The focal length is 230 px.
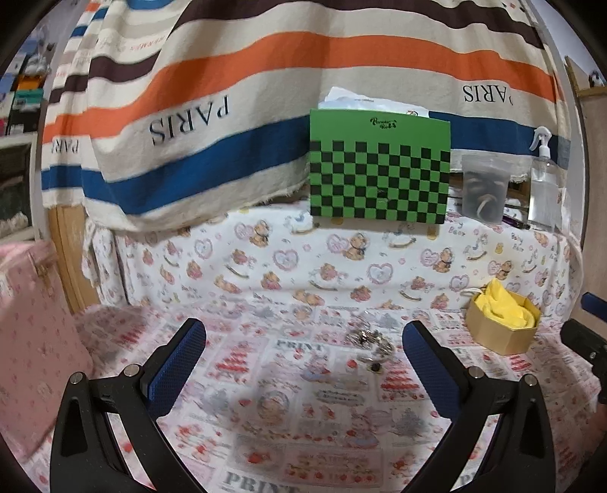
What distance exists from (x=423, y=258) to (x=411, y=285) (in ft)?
0.140

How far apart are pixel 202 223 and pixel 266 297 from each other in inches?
6.01

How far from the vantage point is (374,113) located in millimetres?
222

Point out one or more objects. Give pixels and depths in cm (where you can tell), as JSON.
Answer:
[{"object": "clear plastic tub", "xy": [486, 190]}, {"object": "spray bottle", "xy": [544, 186]}, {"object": "gold octagonal box", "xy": [497, 338]}, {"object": "pink bag", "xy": [30, 334]}, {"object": "green checkered tissue box", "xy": [379, 167], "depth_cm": 24.5}]

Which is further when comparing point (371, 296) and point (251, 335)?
point (371, 296)

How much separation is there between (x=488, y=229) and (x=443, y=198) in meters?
0.109

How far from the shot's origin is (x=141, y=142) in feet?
0.765

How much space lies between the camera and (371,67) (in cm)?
27.9

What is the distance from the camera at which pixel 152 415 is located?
0.161 feet

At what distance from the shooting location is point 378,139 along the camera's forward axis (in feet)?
0.765

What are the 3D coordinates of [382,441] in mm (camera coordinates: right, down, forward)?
(63, 149, 131)

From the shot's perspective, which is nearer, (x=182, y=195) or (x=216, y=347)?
(x=216, y=347)

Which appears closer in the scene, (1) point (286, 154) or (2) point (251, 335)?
(2) point (251, 335)

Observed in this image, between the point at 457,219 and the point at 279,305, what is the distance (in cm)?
29.7

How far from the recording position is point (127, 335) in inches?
9.97

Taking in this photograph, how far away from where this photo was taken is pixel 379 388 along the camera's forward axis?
0.190 meters

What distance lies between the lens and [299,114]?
292 mm

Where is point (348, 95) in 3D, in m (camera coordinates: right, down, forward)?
(0.074, -0.250, 0.303)
